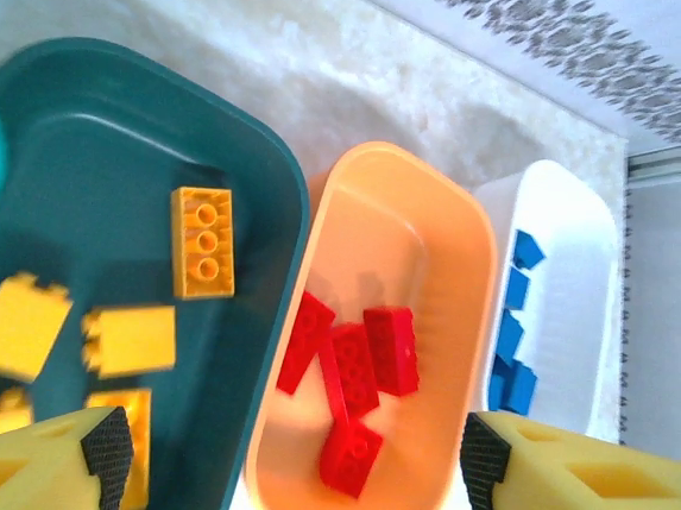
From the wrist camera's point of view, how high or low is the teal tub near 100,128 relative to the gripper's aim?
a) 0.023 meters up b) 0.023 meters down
a
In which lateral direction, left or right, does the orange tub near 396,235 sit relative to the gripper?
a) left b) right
b
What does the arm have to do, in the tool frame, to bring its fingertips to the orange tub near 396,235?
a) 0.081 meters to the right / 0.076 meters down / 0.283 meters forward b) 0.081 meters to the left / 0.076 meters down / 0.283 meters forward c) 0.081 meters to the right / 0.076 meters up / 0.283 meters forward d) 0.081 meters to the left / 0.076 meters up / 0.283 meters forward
a
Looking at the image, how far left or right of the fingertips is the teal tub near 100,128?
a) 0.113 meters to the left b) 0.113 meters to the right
a
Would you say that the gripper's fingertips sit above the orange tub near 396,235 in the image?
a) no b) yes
a
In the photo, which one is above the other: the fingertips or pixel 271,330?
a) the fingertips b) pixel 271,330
b
